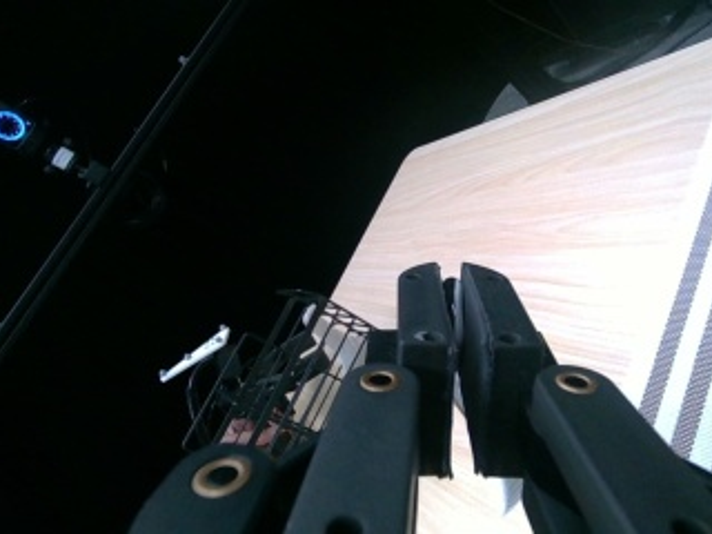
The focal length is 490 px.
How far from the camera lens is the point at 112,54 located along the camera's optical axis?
43.87 inches

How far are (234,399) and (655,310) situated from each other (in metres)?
0.41

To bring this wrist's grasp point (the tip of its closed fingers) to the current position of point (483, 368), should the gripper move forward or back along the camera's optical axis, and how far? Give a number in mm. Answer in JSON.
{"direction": "back", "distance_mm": 33}

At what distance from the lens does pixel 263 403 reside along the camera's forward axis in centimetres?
52.2

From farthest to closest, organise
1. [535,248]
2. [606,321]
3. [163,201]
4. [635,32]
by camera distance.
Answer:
[635,32] > [163,201] > [535,248] > [606,321]

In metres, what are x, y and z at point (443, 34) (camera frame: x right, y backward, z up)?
(0.284, -1.528, 0.747)

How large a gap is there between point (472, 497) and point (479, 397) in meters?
0.30

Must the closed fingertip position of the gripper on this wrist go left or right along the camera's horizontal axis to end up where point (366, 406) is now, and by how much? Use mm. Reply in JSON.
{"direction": "left", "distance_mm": 18}

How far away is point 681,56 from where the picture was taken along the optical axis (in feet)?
1.28

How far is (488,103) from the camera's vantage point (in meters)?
1.68

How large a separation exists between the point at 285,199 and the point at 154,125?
1.185ft

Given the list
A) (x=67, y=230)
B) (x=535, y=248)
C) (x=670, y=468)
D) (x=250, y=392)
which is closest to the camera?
(x=670, y=468)

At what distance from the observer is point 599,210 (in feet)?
1.24

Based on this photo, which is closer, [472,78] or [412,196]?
[412,196]

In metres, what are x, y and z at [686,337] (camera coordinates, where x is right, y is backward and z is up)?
(0.196, -0.269, -0.042)

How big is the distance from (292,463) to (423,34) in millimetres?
1659

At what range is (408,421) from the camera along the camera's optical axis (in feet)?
0.20

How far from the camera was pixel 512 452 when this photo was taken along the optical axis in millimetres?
77

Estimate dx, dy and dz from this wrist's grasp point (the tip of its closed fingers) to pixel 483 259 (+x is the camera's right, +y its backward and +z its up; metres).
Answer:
(0.109, -0.364, 0.014)

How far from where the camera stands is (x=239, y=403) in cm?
51.4

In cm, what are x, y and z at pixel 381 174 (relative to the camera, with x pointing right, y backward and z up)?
(8.2, -149.0, 28.4)

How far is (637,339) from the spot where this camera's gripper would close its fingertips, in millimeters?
248

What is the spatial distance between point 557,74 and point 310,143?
2.918 feet

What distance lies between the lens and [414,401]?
0.07m

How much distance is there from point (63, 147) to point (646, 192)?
44.41 inches

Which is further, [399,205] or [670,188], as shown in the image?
[399,205]

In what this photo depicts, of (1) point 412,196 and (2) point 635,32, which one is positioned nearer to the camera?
(1) point 412,196
